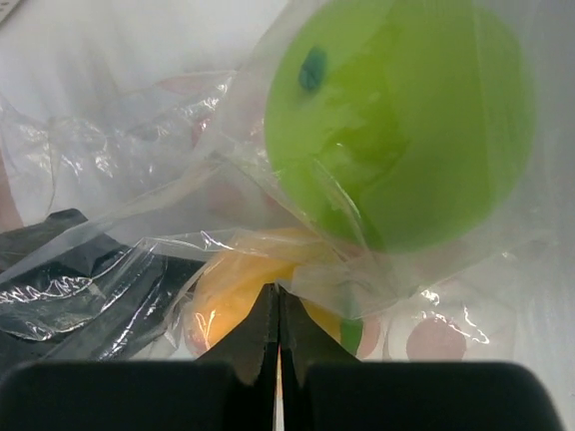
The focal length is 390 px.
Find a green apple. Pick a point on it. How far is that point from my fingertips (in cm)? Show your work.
Where the fingertips would meet: at (278, 294), depth ≈ 14.9 cm
Green apple: at (400, 119), depth ≈ 15.0 cm
Forward = object depth - fingertip depth = 15.0 - 14.9 = 0.1 cm
Right of the fingertips ≈ 4.7 cm
Down from the fingertips ≈ -6.7 cm
Distance = √(forward² + right² + down²) = √(0.1² + 4.7² + (-6.7)²) = 8.2 cm
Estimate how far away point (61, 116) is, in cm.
32.4
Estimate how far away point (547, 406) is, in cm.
3.2
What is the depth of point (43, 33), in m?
0.303
